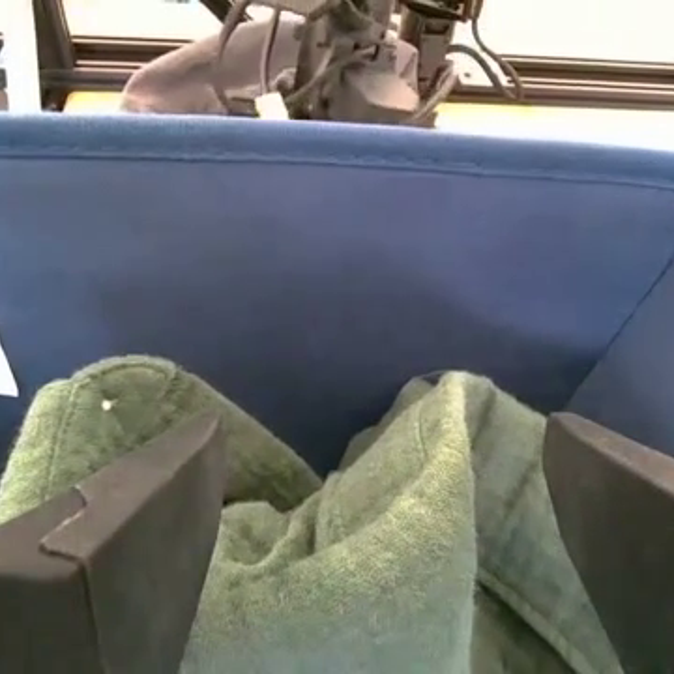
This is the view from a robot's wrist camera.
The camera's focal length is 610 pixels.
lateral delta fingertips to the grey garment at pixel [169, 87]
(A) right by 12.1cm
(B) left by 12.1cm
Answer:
B
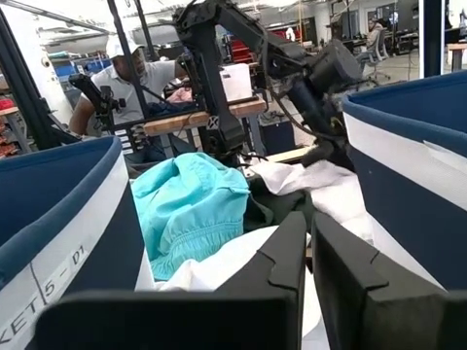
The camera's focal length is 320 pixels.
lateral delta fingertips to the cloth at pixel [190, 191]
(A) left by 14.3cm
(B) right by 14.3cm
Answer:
A
